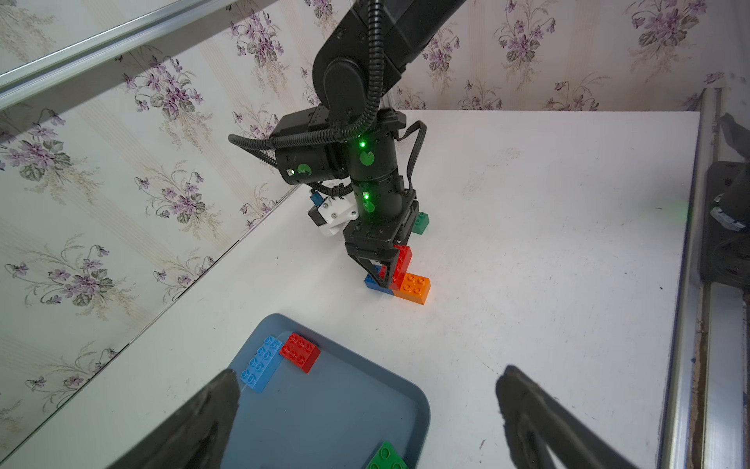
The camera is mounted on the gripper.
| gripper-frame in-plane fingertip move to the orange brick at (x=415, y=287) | 64 mm right and 148 mm down. |
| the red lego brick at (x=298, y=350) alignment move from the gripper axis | 102 mm left and 219 mm down. |
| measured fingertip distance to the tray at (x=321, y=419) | 286 mm. |
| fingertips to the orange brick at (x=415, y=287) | 288 mm. |
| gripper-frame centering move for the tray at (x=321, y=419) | 60 mm left and 249 mm down. |
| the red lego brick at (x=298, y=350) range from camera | 370 mm. |
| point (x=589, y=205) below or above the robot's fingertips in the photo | Above. |
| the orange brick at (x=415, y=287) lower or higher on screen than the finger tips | Higher. |
